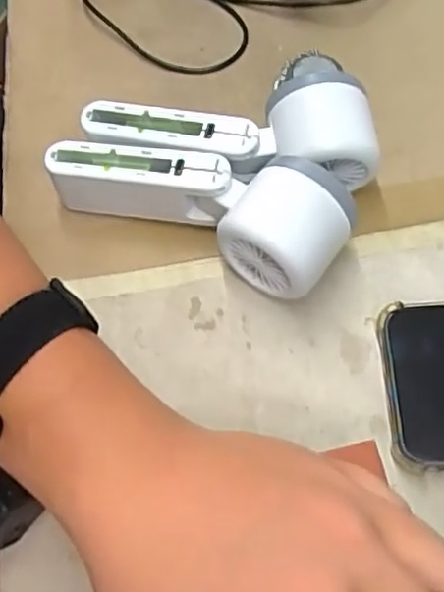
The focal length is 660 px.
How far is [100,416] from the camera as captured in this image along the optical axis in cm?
25.0

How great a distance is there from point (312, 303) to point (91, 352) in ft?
0.457

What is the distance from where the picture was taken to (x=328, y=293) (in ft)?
1.199

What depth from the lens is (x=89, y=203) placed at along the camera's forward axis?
379 millimetres

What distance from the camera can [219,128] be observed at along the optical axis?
357mm

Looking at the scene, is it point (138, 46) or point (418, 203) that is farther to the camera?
point (138, 46)

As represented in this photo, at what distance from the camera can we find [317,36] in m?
0.426

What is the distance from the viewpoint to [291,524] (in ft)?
0.763

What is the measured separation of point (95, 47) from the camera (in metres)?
0.434

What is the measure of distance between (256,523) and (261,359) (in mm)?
129

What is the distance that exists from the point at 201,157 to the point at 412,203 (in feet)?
0.428

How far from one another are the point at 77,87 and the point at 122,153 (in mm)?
92

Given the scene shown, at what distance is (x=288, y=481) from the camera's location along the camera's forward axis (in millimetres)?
249

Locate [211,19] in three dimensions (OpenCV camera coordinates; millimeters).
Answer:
(-7, -194, 440)

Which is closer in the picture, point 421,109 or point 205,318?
point 205,318

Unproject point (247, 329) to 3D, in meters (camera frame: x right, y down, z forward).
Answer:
(0.013, 0.016, 0.358)

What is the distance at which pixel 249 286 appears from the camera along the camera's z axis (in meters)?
0.363

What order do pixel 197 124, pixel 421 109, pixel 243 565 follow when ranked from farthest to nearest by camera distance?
1. pixel 421 109
2. pixel 197 124
3. pixel 243 565

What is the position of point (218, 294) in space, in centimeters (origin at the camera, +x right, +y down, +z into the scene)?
(-0.2, -0.2, 36.4)

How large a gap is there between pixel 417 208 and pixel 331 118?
0.241ft

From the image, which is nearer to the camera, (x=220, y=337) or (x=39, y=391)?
(x=39, y=391)

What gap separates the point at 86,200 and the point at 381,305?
0.175 m

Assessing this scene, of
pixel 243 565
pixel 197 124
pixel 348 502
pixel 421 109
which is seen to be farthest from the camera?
pixel 421 109
